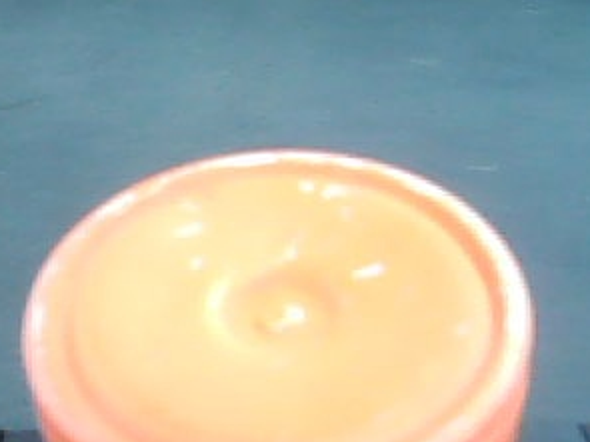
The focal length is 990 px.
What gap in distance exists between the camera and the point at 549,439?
109 millimetres

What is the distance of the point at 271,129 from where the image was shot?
0.569 m

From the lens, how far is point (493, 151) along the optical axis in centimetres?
58.2

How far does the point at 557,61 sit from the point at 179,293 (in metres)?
0.644

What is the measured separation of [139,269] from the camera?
9.8 cm

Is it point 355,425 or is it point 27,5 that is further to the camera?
point 27,5

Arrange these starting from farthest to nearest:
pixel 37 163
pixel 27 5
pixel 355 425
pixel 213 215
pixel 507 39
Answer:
pixel 507 39, pixel 27 5, pixel 37 163, pixel 213 215, pixel 355 425

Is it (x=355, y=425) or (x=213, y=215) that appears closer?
(x=355, y=425)

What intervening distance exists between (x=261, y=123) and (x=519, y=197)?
0.496ft

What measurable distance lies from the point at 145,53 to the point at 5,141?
5.19 inches

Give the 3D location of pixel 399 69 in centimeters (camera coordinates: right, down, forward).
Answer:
(6.8, -10.0, 65.1)

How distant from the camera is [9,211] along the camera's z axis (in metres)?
0.478

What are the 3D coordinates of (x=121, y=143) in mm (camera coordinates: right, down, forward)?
(-95, -43, 538)

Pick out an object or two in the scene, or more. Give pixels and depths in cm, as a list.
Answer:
- cylindrical capacitor (279, 315): 9.4 cm

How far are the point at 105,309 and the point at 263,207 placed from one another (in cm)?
2.2

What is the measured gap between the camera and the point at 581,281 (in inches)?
19.26

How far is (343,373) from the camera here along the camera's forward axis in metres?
0.088

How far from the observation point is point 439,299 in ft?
0.312
